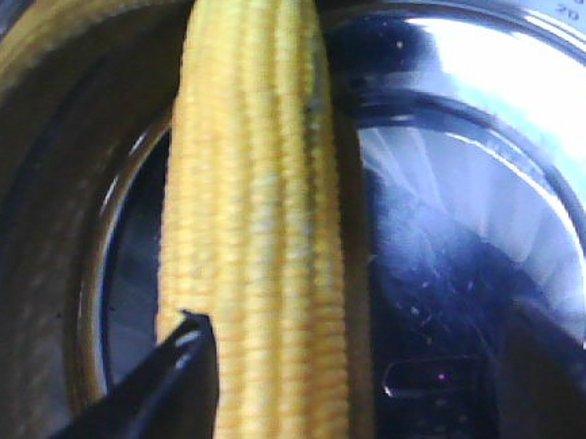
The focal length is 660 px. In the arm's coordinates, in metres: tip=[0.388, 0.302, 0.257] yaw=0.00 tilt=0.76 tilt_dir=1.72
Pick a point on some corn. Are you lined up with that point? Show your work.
Corn: at (251, 229)
Going straight down, the gripper lands at: (398, 393)
Gap right in the picture ≈ -0.025 m
Gap up in the picture ≈ 0.032 m
Picture right, in the arm's axes = (cos(yaw), sin(yaw)) = (cos(0.00), sin(0.00)) = (1.000, 0.000)
Picture up, in the arm's axes = (-sin(yaw), cos(yaw)) = (0.000, 1.000)
Move = gap right × picture right + gap up × picture up = -0.025 × (1.000, 0.000) + 0.032 × (0.000, 1.000) = (-0.025, 0.032) m
Target = tip + move = (0.388, 0.302) + (-0.025, 0.032) = (0.363, 0.334) m
Length of the move = √((-0.025)² + 0.032²) = 0.041 m
Lined up (within 0.02 m)? 0.041 ≥ 0.02, so no
